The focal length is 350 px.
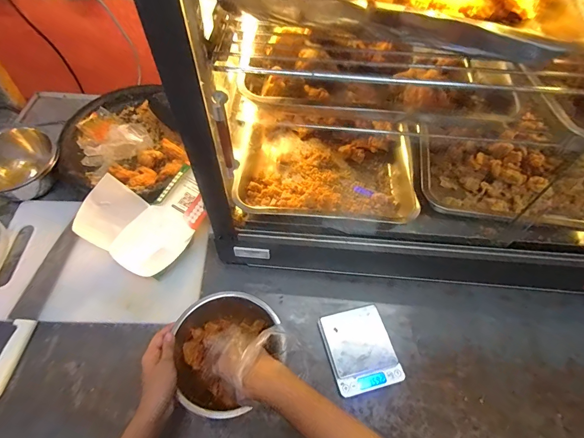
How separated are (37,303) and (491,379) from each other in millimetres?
771

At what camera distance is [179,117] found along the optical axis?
843 mm

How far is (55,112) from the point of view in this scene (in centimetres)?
96.0

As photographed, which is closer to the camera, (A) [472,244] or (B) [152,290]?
(A) [472,244]

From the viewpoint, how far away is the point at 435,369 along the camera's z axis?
0.57 meters

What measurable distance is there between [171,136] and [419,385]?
0.73 m

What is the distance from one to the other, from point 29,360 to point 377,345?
1.865 feet

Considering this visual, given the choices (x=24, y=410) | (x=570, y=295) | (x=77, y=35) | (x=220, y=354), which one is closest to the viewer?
(x=220, y=354)

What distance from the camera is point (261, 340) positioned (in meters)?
0.43

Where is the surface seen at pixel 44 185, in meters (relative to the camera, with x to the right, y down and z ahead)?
(-0.524, -0.071, 0.719)

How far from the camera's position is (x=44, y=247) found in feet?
2.16

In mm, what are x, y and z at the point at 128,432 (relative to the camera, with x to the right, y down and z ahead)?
(-199, 259, 417)

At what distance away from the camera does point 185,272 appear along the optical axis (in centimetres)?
65.3

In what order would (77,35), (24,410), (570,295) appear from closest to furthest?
(24,410) → (570,295) → (77,35)

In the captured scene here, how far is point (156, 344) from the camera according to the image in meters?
0.49

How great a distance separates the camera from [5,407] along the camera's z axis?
52.4 cm

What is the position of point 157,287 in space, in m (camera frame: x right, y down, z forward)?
(-0.247, 0.126, 0.631)

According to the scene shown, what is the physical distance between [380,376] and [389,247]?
0.663 ft

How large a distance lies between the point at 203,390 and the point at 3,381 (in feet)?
1.05

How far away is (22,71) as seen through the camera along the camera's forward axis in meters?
0.99

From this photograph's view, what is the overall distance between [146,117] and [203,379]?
0.62 m

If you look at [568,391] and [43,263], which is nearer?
[568,391]

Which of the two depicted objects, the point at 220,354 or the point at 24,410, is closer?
the point at 220,354
